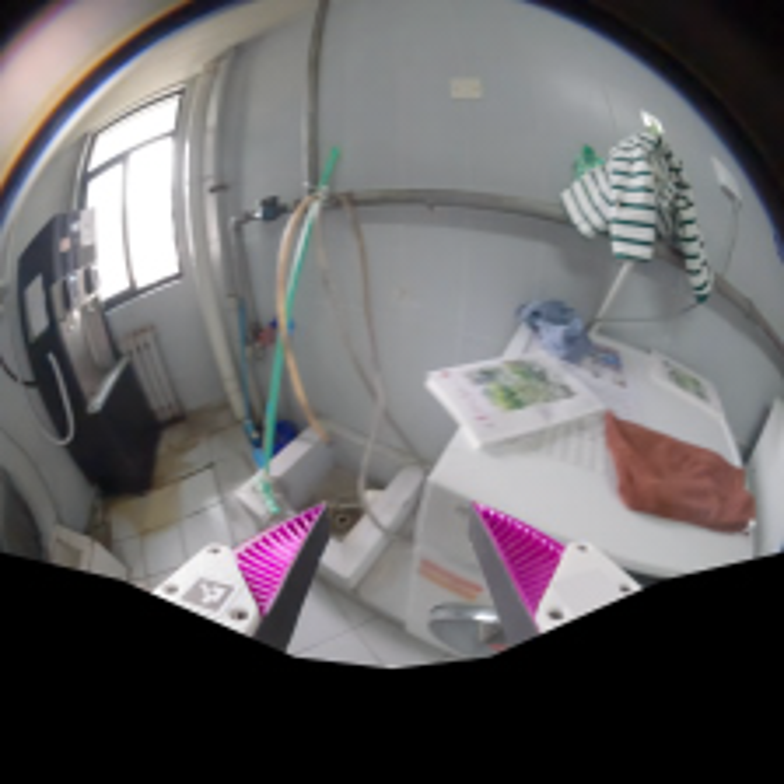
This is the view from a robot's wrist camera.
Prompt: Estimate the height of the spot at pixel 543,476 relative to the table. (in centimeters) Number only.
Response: 0.0

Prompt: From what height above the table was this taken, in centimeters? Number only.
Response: 25.3

